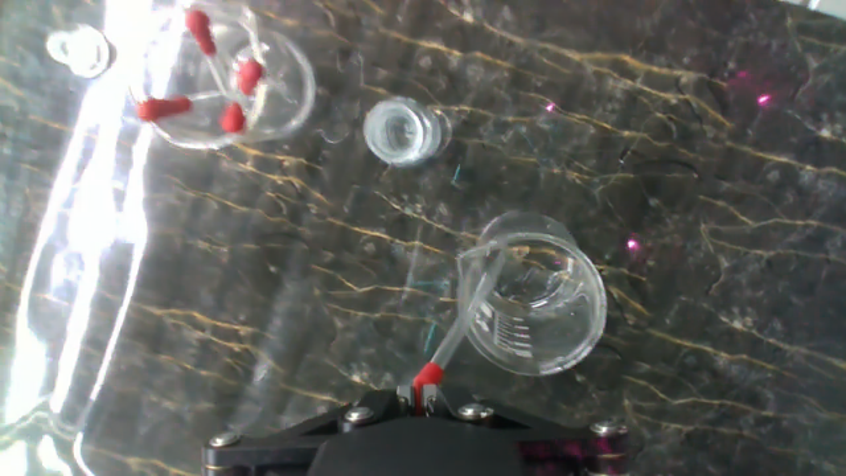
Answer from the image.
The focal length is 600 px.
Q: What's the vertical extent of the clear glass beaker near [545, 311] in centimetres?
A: around 11 centimeters
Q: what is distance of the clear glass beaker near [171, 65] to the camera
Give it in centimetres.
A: around 46 centimeters
